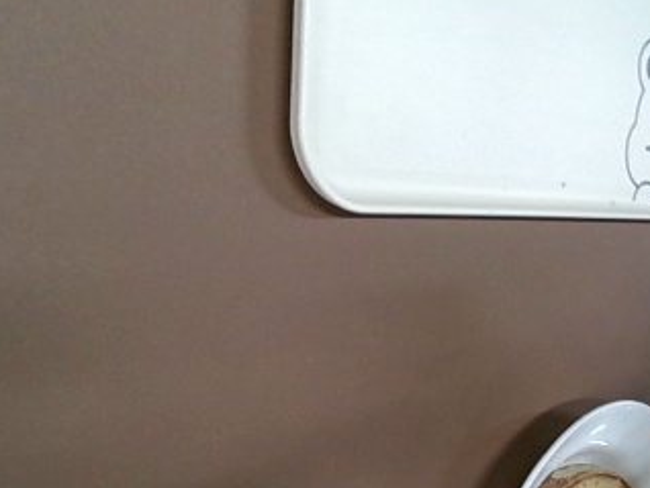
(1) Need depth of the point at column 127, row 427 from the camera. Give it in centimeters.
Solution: 28 centimeters.
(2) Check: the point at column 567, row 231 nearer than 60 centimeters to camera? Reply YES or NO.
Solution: YES.
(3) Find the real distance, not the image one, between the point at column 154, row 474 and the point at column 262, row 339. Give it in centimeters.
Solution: 6 centimeters.
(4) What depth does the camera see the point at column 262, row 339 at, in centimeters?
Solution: 31 centimeters.
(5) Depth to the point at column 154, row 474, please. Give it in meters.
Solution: 0.29 meters.
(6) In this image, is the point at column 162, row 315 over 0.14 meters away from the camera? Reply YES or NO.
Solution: YES.
